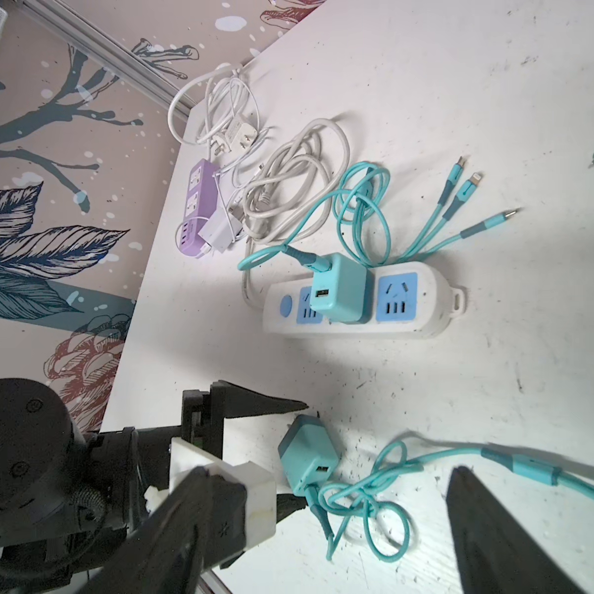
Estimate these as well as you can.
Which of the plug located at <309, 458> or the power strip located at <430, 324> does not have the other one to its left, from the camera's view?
the plug

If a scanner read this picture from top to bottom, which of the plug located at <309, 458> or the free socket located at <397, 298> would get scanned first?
the free socket

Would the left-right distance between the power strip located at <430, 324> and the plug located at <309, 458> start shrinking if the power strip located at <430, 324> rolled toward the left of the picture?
yes

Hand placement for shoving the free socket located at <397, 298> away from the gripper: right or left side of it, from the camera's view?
left

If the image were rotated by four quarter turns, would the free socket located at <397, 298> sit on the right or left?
right

